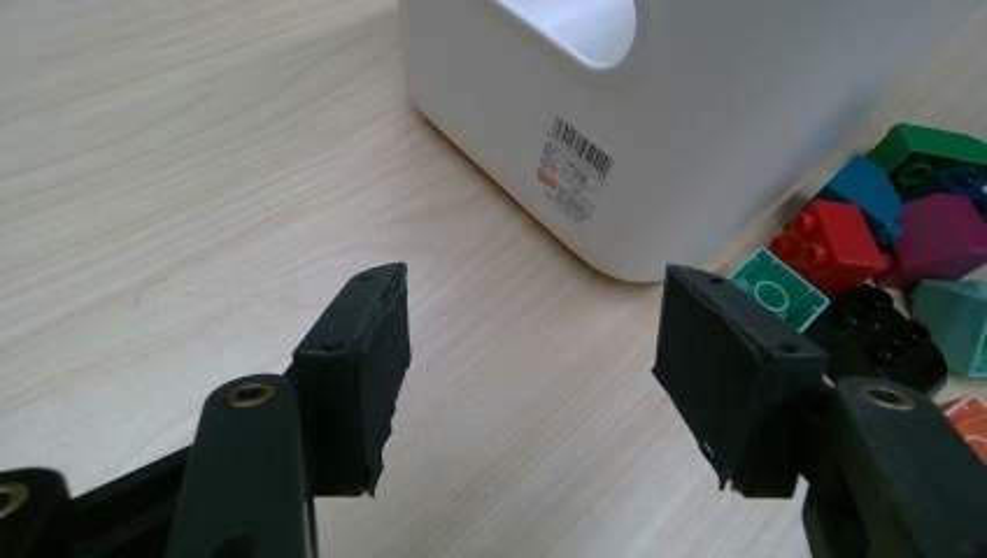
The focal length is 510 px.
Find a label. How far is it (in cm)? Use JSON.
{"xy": [578, 163], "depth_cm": 16.8}
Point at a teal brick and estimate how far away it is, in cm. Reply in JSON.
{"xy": [767, 277], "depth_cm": 19.8}
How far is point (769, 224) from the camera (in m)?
0.24
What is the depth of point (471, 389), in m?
0.18
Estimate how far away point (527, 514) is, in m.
0.16
